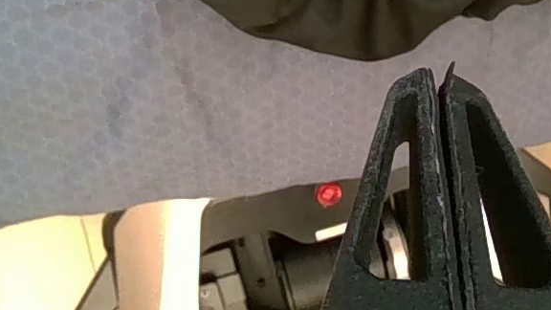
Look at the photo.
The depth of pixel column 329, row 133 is 29.3 cm.
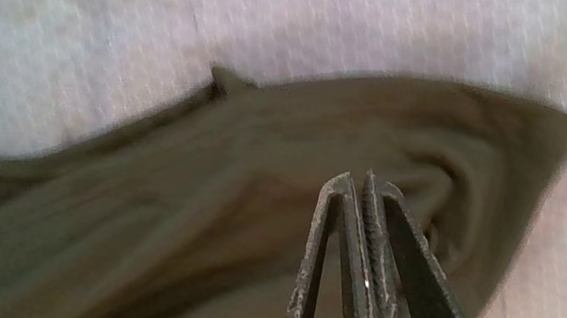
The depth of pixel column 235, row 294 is 24.8 cm.
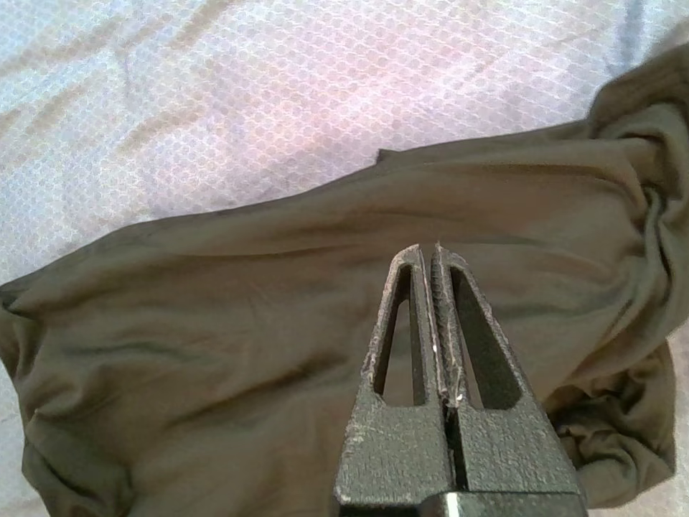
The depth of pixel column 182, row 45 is 33.7 cm.
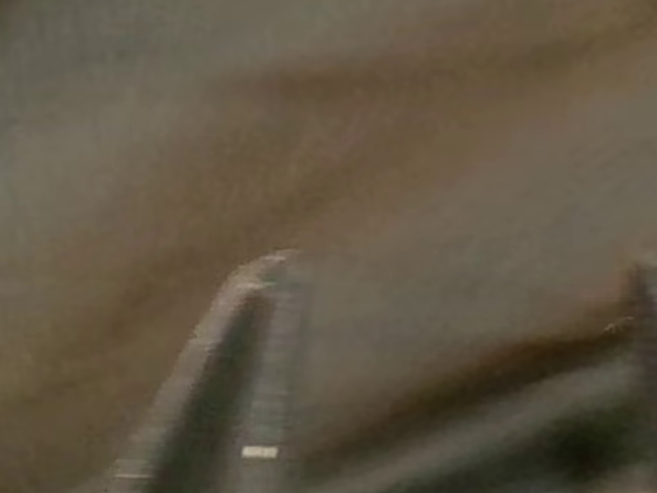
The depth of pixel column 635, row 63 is 17.5 cm.
